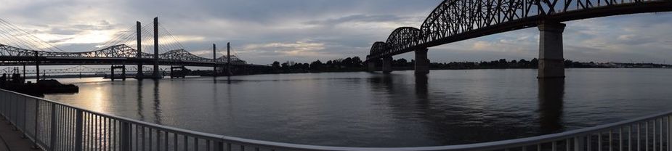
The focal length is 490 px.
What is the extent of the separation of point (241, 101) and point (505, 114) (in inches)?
828

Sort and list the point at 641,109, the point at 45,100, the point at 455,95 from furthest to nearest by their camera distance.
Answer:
the point at 455,95, the point at 641,109, the point at 45,100

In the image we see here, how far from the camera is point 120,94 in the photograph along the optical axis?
193ft

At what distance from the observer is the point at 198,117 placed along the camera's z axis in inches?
1050

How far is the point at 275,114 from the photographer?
27044 millimetres

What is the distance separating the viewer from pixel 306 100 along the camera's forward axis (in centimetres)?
3929

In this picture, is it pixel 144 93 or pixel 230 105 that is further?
pixel 144 93

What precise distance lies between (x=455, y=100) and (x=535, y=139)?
1317 inches

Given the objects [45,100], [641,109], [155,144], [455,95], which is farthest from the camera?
[455,95]

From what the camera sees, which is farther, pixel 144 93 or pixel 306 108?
pixel 144 93

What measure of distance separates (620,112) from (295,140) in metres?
19.3

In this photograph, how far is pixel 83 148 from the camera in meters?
7.98

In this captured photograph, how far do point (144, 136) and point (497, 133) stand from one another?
1455cm

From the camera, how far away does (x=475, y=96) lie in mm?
41276

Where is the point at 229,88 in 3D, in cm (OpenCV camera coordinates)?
(-1503, 180, 6955)

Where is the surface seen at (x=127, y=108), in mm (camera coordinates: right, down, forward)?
(-14422, 2286, 34122)

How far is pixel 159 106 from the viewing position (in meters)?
35.7

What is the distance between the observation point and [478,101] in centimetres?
3572

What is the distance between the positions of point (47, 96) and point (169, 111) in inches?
1244

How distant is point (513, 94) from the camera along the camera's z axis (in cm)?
4510

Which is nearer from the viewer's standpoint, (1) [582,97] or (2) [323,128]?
(2) [323,128]

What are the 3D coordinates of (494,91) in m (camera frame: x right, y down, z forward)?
(16.73, 1.65, 51.06)

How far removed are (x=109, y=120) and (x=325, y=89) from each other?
5312 cm
